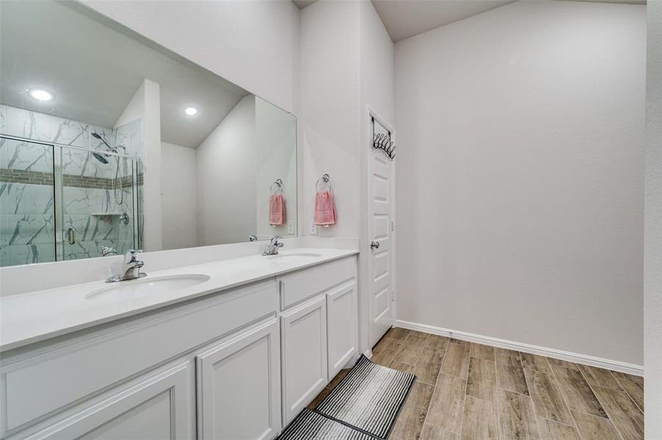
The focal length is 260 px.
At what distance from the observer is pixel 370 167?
2230 mm

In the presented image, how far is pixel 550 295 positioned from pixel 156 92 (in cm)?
307

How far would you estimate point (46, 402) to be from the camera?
61 cm

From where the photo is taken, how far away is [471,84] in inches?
95.7

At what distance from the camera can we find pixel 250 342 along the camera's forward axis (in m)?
1.12

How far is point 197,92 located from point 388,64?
6.28 ft

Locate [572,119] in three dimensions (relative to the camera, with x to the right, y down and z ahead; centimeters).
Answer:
(189, -78, 206)

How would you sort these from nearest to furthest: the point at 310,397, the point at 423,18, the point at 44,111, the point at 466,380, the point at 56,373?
the point at 56,373 < the point at 44,111 < the point at 310,397 < the point at 466,380 < the point at 423,18

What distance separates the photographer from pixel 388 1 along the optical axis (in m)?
2.27

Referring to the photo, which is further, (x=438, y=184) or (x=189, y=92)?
(x=438, y=184)

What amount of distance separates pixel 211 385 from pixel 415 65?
3055 millimetres

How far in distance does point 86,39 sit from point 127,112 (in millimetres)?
301

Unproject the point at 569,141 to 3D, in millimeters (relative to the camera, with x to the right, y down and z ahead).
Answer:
(1868, -613, 2076)

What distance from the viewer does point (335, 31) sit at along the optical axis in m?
2.18

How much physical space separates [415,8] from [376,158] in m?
1.35

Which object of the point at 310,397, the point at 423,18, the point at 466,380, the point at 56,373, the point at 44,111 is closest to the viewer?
the point at 56,373

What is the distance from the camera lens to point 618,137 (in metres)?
1.94

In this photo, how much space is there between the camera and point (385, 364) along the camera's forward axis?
80.5 inches

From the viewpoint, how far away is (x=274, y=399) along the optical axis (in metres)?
1.23

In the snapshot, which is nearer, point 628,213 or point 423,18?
point 628,213

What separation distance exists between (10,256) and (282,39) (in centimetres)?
216

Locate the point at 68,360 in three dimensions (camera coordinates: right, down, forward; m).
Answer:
(-0.64, 0.34, 0.64)

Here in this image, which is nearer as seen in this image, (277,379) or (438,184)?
(277,379)
